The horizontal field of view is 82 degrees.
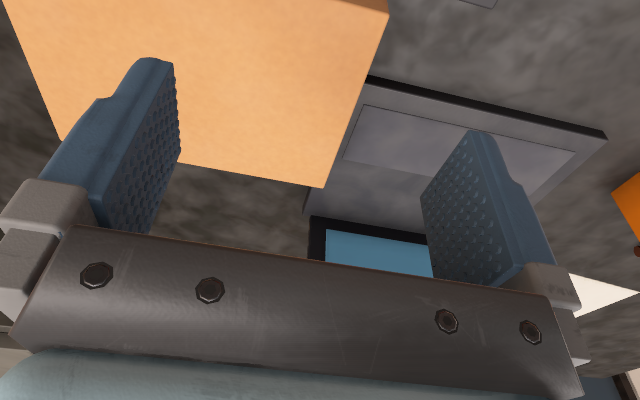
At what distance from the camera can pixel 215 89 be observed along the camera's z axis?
25.3 centimetres

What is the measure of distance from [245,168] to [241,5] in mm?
136

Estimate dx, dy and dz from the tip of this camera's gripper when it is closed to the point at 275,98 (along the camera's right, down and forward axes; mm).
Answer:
(-30, -50, 128)

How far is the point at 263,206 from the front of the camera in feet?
1.54

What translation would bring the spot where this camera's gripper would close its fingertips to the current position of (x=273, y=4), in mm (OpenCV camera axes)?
(-25, -90, 78)

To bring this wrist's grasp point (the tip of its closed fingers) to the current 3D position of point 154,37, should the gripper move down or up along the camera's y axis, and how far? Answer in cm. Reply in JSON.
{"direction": "up", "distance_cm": 7.9}

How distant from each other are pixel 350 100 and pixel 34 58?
0.21 metres

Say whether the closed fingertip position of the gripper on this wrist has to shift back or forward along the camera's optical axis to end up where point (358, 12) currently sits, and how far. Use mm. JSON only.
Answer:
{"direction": "forward", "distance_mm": 80}

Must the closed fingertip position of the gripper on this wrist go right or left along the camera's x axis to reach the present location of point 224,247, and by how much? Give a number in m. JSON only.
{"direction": "left", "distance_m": 0.017}

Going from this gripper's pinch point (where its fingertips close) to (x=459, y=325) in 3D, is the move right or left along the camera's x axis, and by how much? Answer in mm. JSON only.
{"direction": "right", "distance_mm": 27}

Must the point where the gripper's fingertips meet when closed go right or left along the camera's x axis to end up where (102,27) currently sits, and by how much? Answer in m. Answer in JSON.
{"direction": "left", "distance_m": 0.131}

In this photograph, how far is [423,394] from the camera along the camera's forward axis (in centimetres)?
6.0

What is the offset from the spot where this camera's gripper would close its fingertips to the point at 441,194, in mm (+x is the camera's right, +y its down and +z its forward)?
(45, 19, 4)

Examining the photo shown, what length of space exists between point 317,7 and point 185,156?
0.538 feet

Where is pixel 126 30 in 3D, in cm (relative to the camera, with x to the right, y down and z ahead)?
(-11.8, -10.3, 22.3)

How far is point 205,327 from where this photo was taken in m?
0.06

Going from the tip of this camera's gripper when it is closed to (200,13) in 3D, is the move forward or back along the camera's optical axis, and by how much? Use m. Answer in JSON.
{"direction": "forward", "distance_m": 0.084}

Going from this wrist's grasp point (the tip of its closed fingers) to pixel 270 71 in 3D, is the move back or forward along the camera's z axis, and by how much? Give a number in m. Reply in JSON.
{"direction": "forward", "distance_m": 0.111}

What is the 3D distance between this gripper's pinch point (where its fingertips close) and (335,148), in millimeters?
165

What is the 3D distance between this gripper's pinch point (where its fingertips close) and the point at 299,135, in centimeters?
15.7
